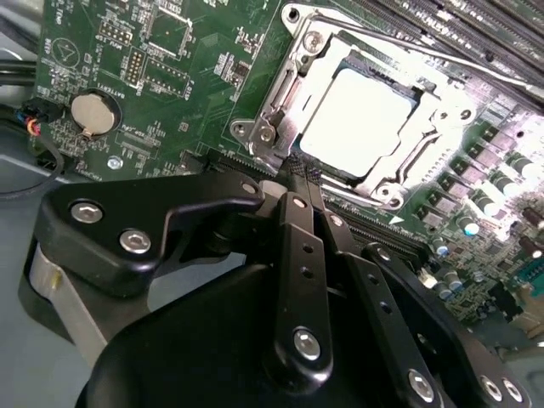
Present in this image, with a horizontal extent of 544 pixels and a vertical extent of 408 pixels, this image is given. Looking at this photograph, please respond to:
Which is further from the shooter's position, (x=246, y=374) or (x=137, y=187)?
(x=137, y=187)

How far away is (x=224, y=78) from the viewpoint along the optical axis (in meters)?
0.155

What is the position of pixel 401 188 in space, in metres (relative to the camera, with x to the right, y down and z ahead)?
(0.071, -0.008, 0.182)

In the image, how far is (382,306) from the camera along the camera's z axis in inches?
3.31

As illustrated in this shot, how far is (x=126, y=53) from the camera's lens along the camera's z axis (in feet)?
0.493

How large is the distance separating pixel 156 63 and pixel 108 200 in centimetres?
9.7

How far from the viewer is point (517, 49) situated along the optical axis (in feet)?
0.473

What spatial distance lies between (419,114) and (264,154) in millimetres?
75

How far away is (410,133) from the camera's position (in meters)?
0.160

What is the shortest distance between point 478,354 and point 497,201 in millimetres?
127

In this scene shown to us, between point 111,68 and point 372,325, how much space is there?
15.3 centimetres

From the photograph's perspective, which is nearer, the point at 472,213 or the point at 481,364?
the point at 481,364

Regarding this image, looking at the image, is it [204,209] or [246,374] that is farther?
[204,209]

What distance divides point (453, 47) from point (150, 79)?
0.444ft

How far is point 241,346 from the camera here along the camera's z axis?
2.56 inches

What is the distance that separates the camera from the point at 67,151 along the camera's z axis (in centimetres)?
17.6

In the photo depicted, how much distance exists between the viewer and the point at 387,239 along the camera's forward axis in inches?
7.85

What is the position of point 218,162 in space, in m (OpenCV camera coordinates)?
(-0.026, -0.020, 0.172)

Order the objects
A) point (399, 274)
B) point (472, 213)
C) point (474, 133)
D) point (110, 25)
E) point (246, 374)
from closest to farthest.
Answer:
point (246, 374)
point (399, 274)
point (110, 25)
point (474, 133)
point (472, 213)

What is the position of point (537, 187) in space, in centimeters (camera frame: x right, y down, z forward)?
(14.5, -0.8, 18.1)

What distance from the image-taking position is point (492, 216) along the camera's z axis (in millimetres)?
191

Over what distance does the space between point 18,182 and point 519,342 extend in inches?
11.70

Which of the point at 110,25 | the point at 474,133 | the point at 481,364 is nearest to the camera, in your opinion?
the point at 481,364
